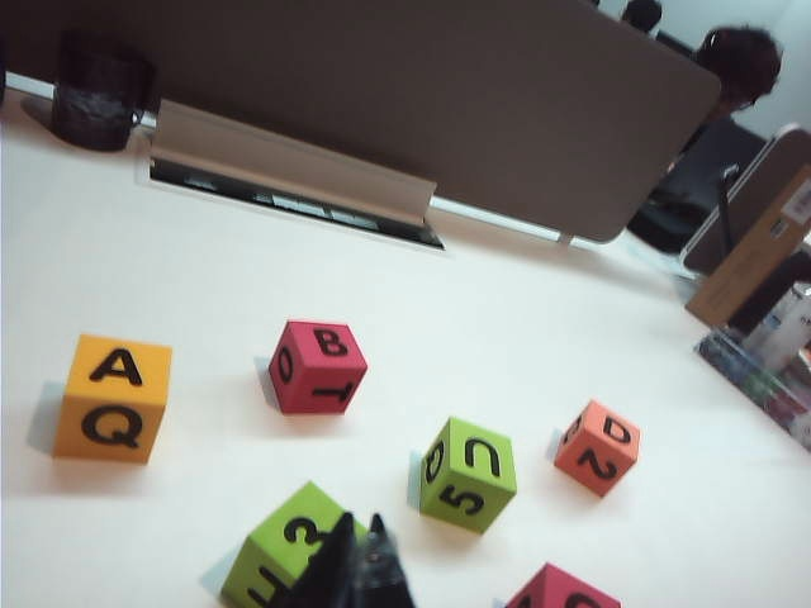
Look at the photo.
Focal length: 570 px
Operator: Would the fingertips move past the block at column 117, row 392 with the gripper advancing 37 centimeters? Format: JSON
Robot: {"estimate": true}
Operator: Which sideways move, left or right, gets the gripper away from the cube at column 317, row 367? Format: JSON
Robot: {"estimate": "right"}
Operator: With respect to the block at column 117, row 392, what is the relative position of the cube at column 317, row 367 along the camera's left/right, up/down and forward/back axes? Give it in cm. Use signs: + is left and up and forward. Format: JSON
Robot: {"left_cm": -9.3, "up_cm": 0.3, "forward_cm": 8.9}
